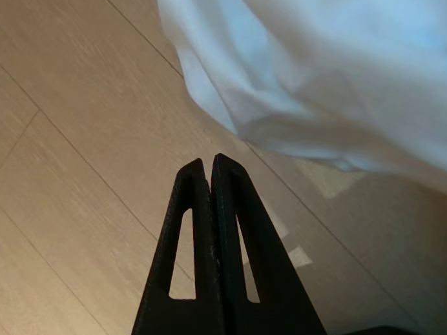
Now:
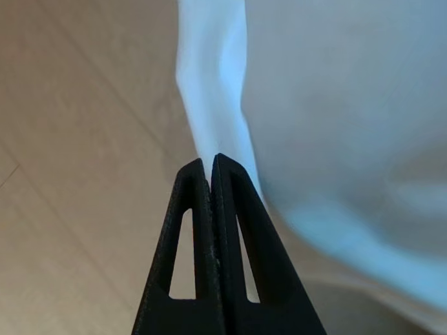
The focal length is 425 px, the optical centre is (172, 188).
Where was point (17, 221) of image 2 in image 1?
[43, 164]
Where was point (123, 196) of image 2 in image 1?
[143, 131]
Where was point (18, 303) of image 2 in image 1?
[52, 244]
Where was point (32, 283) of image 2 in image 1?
[63, 225]
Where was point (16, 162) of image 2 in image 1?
[36, 105]
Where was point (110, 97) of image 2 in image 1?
[122, 26]
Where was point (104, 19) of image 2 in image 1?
out of view
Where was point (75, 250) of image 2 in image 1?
[102, 189]
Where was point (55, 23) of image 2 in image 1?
out of view
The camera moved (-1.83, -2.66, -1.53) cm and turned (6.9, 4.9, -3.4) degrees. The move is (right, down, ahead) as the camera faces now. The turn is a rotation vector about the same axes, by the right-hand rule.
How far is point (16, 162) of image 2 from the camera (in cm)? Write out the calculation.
Match in image 1: (36, 105)
Lens distortion: small
Corrected for the turn = (36, 105) rotated by (-6.9, -4.9, 3.4) degrees = (1, 146)
Parallax in y = 146 - 162 = -16 px
Pixels from centre = 146 - 188 = -42 px
Depth = (focal length * move down - pixels from centre * move ahead) / parallax = (425 * (-2.66) - (-42) * (-1.53)) / (-16) = (-1130.5 - 64.26) / (-16) = -1194.76 / (-16) = 74.7 cm
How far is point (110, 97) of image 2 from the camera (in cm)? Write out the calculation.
Match in image 1: (122, 26)
Lens distortion: small
Corrected for the turn = (122, 26) rotated by (-6.9, -4.9, 3.4) degrees = (95, 77)
Parallax in y = 77 - 97 = -20 px
Pixels from centre = 77 - 188 = -111 px
Depth = (focal length * move down - pixels from centre * move ahead) / parallax = (425 * (-2.66) - (-111) * (-1.53)) / (-20) = (-1130.5 - 169.83) / (-20) = -1300.33 / (-20) = 65.0 cm
